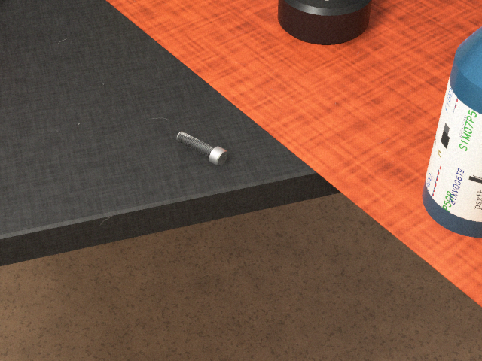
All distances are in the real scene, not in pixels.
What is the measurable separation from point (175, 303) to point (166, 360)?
0.118 meters

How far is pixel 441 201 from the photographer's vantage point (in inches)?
19.59

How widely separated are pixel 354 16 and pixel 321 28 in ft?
0.091

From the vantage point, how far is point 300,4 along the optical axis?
63.2 centimetres

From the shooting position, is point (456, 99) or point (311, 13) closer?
point (456, 99)

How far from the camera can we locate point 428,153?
557 mm

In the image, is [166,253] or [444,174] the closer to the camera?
[444,174]

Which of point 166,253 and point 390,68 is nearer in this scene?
point 390,68

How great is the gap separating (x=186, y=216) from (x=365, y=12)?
238mm

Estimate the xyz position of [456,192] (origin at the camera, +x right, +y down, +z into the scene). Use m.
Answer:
(0.132, 0.007, 0.483)

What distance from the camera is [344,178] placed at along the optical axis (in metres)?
0.539

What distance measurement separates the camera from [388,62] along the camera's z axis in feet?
2.084

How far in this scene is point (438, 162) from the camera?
1.598ft

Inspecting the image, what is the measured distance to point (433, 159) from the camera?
0.495 m

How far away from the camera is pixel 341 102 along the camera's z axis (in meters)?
0.598

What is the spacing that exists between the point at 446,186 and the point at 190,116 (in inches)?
7.83

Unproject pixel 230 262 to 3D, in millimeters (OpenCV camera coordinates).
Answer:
(-20, 154, 1476)
